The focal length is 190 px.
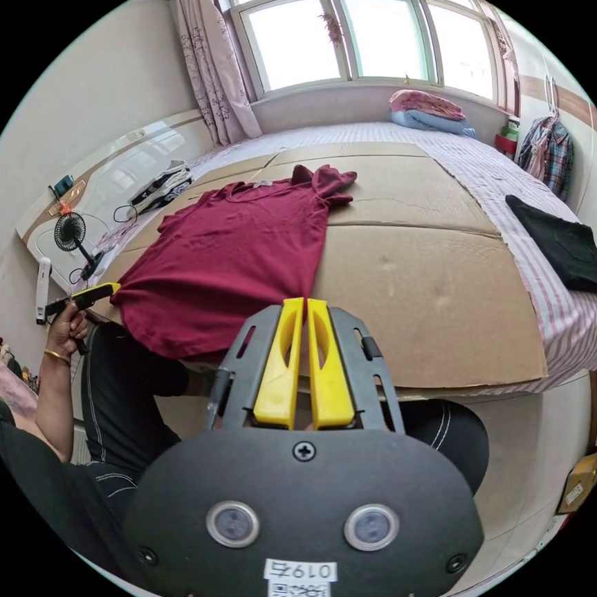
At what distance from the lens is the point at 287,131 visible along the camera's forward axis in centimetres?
147.2

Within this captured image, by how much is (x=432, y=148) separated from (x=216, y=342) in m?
1.175

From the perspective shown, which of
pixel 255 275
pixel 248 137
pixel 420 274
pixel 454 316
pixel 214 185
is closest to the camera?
pixel 454 316

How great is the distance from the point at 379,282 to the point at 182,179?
3.901 feet

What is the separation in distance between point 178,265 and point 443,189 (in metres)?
0.623

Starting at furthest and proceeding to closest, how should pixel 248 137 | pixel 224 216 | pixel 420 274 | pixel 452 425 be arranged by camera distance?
pixel 248 137 > pixel 224 216 > pixel 420 274 > pixel 452 425

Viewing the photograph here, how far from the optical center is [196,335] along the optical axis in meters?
0.243

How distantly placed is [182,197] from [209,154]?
3.933 feet

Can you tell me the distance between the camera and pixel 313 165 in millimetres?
560

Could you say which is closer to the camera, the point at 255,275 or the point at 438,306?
the point at 438,306

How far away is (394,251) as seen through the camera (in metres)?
0.258

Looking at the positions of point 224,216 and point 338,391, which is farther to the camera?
point 224,216

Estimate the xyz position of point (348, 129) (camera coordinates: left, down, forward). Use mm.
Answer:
(-371, -1278, 1093)

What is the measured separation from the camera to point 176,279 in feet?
1.078

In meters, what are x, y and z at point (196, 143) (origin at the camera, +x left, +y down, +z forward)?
(1.031, -1.538, 1.396)

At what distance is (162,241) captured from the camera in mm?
451

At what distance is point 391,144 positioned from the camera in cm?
62.8

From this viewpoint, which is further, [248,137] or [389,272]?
[248,137]

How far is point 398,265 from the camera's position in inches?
9.50

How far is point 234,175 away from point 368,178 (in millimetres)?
584

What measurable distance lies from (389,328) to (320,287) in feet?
0.329

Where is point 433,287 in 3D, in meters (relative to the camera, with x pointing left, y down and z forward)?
(-0.171, -0.014, 0.209)

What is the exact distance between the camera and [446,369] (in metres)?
0.153
